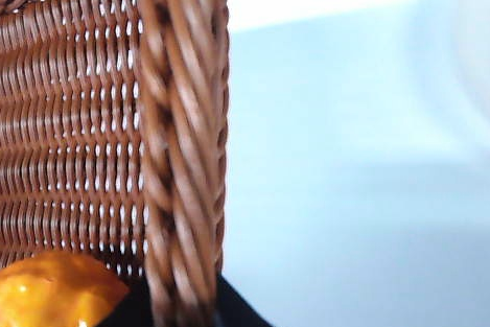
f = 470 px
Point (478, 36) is 0.02 metres above the tabletop.
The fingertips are 0.18 metres off the tabletop.
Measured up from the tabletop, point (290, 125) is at 0.00 metres.
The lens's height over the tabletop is 0.30 metres.
